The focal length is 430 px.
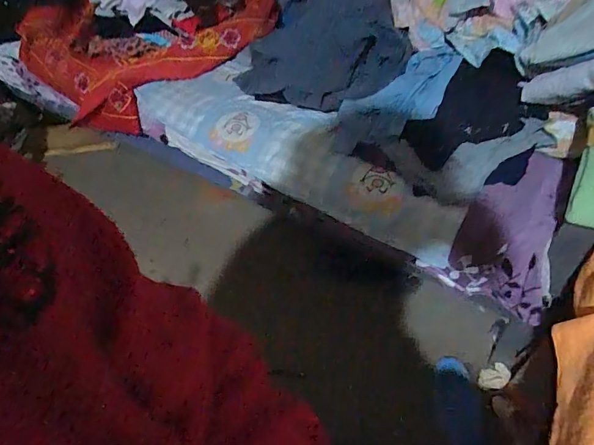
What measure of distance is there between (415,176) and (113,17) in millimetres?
839

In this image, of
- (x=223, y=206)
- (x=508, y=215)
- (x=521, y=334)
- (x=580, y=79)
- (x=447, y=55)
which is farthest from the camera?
(x=223, y=206)

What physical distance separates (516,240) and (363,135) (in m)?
0.306

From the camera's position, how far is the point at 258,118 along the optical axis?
857 millimetres

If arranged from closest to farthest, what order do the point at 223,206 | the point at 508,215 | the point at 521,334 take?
1. the point at 508,215
2. the point at 521,334
3. the point at 223,206

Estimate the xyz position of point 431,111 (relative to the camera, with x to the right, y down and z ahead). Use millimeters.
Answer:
(236, -195, 750)

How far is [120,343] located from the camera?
0.260 meters

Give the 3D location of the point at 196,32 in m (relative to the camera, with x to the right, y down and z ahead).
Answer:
(-0.223, -0.421, 0.950)

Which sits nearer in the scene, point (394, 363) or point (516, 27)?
point (516, 27)

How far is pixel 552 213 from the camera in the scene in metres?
0.647

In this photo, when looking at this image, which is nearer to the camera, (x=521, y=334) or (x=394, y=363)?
(x=521, y=334)

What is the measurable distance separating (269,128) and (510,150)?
0.428 metres

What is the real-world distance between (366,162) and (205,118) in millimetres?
346

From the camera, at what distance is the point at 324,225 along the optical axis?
0.851 meters

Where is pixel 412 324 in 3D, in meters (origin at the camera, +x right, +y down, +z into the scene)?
(0.264, 0.233, 0.981)

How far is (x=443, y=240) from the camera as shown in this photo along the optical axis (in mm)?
697

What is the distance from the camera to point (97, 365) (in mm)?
259

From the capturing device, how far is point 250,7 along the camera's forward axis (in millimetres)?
959

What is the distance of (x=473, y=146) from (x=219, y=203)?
929mm

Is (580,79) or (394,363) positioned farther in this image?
(394,363)

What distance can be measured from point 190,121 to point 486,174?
579 millimetres

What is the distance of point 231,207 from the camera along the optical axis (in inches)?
55.48

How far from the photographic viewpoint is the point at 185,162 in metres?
0.983
